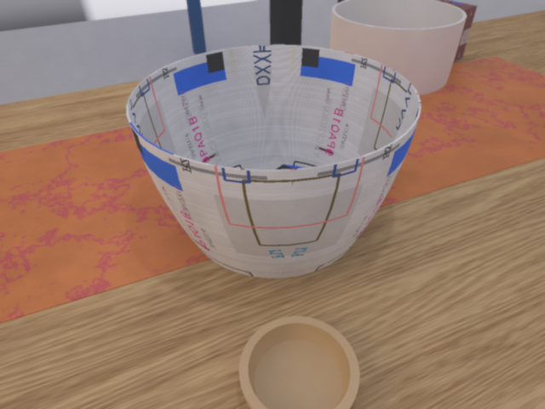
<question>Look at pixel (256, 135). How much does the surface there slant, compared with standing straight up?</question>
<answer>18 degrees</answer>
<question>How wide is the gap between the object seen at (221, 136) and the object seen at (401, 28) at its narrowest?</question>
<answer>167 millimetres</answer>
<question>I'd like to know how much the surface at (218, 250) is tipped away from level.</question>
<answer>72 degrees</answer>
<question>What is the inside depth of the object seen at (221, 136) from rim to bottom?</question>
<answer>102 millimetres</answer>
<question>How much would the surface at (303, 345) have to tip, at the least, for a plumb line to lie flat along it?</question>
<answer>89 degrees</answer>
